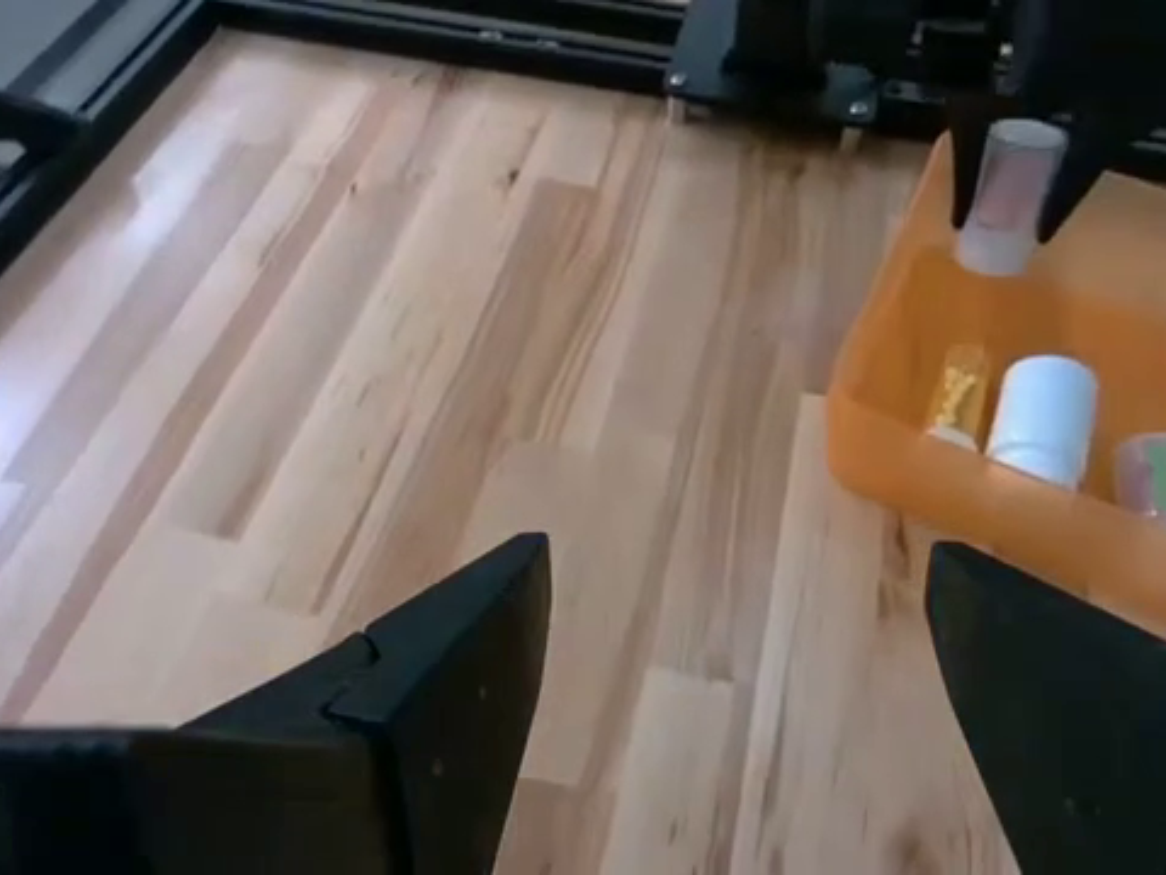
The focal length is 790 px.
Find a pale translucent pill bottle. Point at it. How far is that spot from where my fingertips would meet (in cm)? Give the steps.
Where the fingertips would meet: pixel (751, 582), depth ≈ 11.0 cm
Pale translucent pill bottle: pixel (1014, 198), depth ≈ 33.2 cm
Forward = object depth − fingertip depth = 33.2 − 11.0 = 22.2 cm
Right of the fingertips ≈ 13.2 cm
Down from the fingertips ≈ -12.3 cm
Total distance = √(forward² + right² + down²) = √(22.2² + 13.2² + (-12.3)²) = 28.6 cm
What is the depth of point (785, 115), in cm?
46.2
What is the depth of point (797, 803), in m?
0.29
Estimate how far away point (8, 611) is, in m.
0.31
